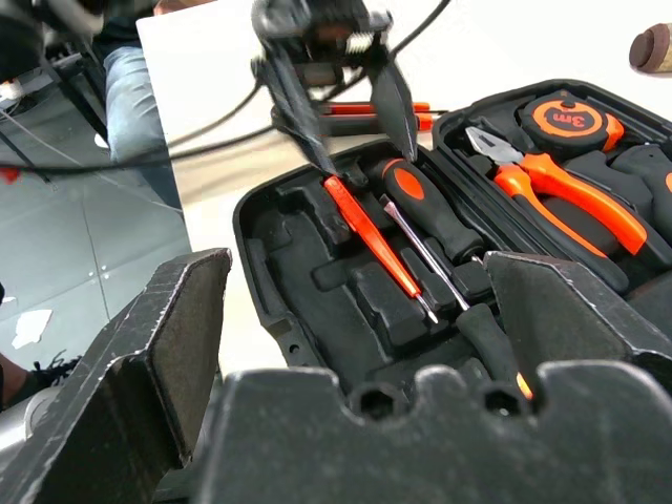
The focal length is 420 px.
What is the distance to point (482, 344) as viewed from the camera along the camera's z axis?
20.1cm

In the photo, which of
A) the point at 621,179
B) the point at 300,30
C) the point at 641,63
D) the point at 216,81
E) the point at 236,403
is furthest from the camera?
the point at 216,81

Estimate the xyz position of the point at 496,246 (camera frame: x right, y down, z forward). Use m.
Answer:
(0.095, -0.003, 0.238)

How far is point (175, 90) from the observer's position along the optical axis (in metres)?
0.44

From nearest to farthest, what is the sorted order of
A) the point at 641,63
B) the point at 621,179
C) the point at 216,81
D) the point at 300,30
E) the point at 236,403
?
the point at 236,403 → the point at 300,30 → the point at 621,179 → the point at 641,63 → the point at 216,81

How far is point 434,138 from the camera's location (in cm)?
29.2

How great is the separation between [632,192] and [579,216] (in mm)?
35

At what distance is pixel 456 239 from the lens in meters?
0.24

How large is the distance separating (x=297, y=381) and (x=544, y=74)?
1.385ft

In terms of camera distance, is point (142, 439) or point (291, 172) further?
point (291, 172)

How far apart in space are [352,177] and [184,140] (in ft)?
0.58

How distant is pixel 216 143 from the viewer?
362mm

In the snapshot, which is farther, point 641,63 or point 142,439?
point 641,63

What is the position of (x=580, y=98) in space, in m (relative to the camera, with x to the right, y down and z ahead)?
(0.189, -0.117, 0.313)

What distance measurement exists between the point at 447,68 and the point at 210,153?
0.24 metres

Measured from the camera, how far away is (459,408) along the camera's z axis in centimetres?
4.9

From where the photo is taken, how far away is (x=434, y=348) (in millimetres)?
216

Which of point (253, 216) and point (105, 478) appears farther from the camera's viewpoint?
point (253, 216)

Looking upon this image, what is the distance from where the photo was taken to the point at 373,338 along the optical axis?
22.3 cm

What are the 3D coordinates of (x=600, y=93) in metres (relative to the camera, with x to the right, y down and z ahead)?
(0.196, -0.115, 0.300)

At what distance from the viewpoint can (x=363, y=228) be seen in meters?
0.25

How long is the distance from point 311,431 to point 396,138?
0.21 meters

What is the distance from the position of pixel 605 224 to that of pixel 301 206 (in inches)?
7.41
